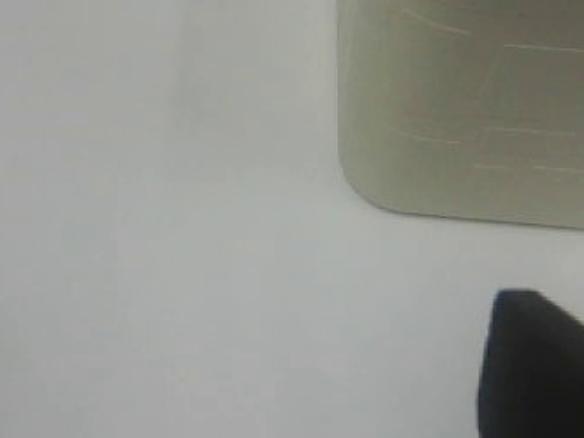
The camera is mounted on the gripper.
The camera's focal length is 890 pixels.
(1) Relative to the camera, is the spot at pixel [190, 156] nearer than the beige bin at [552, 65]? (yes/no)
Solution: no
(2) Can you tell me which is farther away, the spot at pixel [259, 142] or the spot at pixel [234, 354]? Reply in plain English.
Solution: The spot at pixel [259, 142] is further away.
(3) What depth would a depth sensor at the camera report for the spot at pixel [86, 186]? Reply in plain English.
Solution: The spot at pixel [86, 186] sits about 41 cm away.
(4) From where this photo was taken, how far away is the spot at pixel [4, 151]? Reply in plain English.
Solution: The camera is 42 cm from the spot at pixel [4, 151].
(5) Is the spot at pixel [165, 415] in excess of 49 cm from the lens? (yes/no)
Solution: no
